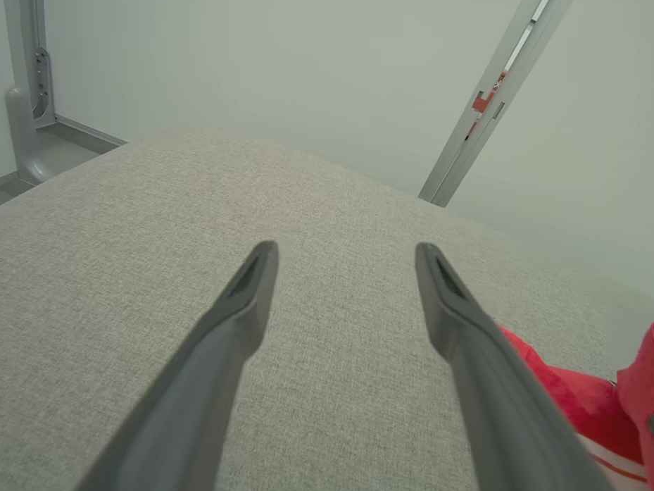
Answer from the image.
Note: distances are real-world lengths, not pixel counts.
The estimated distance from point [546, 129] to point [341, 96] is 17.0 inches.
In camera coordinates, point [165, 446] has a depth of 2.3 inches.
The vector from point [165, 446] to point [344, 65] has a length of 29.8 inches.
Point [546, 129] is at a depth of 26.5 inches.
